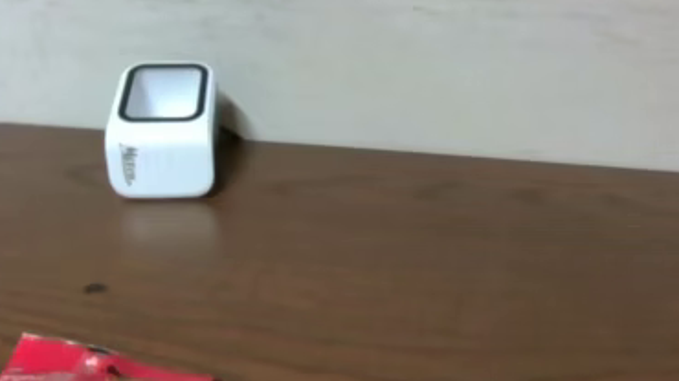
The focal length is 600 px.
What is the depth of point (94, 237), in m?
0.453
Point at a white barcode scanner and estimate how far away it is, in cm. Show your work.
Pixel: (160, 127)
Opposite edges: (107, 130), (215, 130)
Size in pixels = 215 − 107 = 108 px
Physical size ≈ 8.6 cm
Depth = focal length × physical size / size in pixels = 600 × 8.6 / 108 = 47.8 cm
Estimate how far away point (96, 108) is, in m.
0.629
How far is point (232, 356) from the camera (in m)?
0.345
